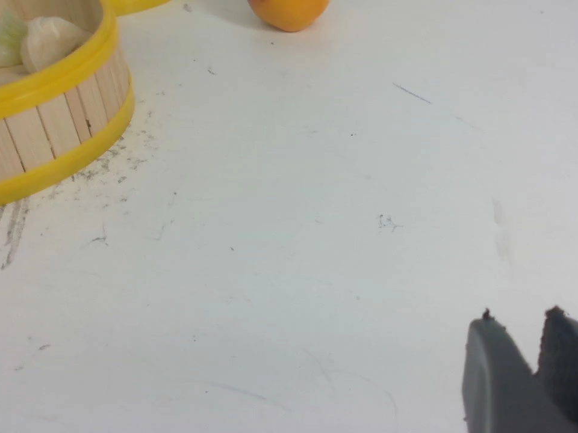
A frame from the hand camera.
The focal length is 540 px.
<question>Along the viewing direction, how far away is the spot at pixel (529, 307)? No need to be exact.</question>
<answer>approximately 0.27 m</answer>
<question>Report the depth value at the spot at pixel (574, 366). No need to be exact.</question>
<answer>approximately 0.09 m</answer>
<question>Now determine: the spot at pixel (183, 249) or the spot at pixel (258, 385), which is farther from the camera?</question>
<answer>the spot at pixel (183, 249)</answer>
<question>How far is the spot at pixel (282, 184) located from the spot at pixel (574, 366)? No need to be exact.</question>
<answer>approximately 0.27 m</answer>
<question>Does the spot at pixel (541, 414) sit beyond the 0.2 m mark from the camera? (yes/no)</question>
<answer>no</answer>
